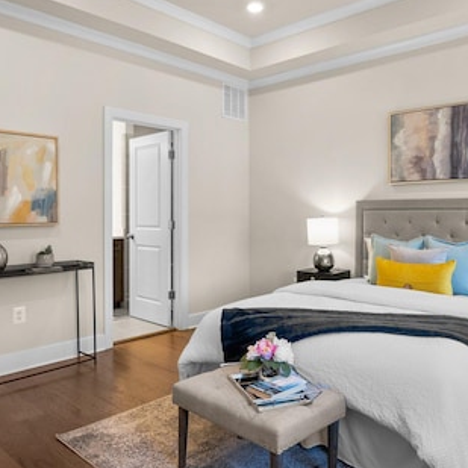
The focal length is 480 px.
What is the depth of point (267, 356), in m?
2.152
